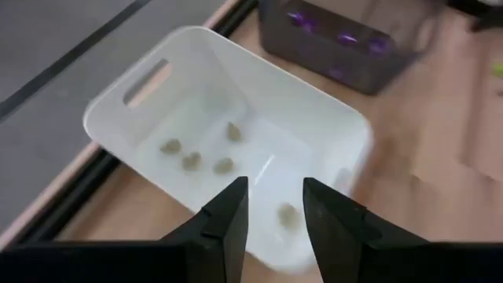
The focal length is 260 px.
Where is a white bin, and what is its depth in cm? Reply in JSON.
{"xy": [308, 134], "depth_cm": 26.2}
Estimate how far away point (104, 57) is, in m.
1.37
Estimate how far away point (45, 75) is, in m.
1.30
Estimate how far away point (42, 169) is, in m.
1.10
